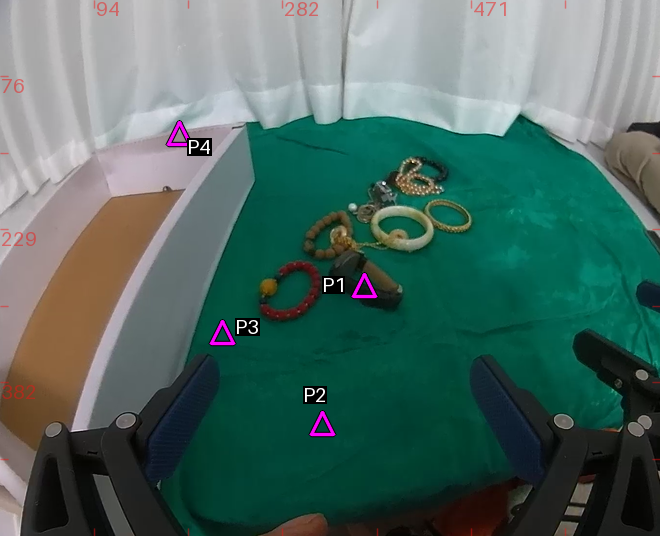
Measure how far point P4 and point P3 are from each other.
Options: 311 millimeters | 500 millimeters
311 millimeters
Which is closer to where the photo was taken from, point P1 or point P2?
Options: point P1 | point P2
point P2
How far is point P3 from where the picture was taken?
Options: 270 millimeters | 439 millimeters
270 millimeters
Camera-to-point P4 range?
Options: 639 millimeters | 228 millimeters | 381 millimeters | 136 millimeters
381 millimeters
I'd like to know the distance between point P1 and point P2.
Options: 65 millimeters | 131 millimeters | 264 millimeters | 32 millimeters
131 millimeters
